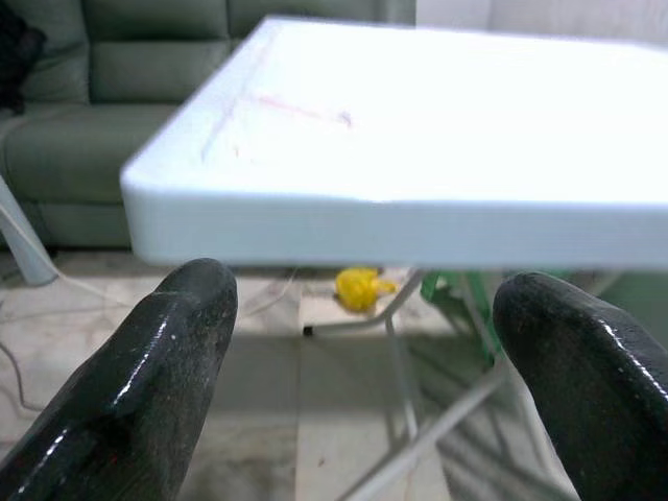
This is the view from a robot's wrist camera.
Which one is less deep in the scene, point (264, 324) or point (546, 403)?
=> Point (546, 403).
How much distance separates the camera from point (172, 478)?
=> About 6.8 cm.
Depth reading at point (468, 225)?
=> About 22.2 cm.
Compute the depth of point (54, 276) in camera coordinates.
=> About 114.4 cm.
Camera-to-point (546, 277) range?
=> About 9.2 cm.
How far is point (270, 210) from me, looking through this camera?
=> About 21.7 cm.
